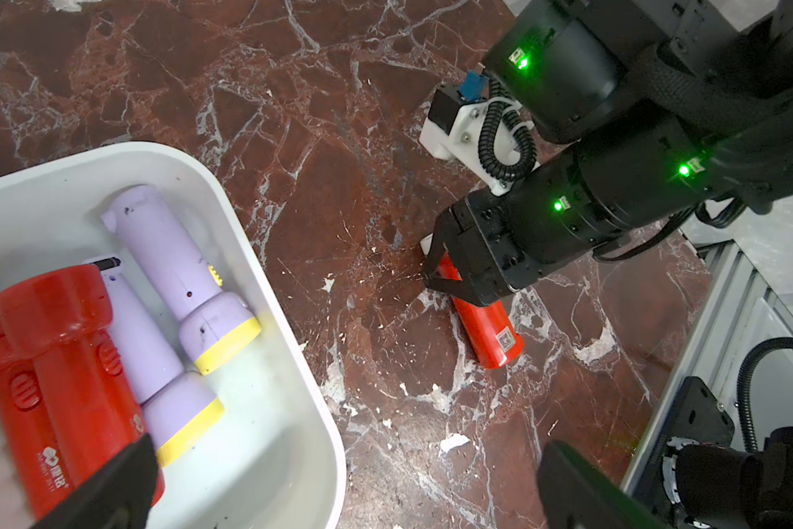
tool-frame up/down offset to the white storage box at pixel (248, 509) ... down by 180 millimetres
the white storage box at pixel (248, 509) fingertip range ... 213 millimetres
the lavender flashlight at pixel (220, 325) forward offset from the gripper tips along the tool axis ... 131 millimetres
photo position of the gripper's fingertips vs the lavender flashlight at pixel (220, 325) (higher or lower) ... lower
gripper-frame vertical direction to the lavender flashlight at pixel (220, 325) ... down
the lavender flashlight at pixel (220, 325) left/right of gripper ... left
